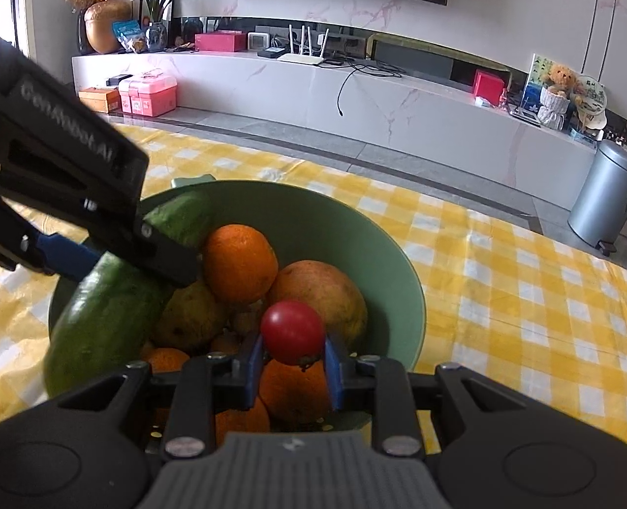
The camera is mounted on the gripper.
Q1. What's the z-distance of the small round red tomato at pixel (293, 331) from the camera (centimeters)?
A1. approximately 13 centimeters

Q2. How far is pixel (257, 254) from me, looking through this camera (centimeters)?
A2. approximately 20 centimeters

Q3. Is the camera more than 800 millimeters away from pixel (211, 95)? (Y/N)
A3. Y

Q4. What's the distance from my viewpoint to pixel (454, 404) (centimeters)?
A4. approximately 7 centimeters

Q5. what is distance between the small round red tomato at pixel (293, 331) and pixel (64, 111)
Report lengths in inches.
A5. approximately 4 inches

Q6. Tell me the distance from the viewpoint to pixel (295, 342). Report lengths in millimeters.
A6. approximately 134 millimeters

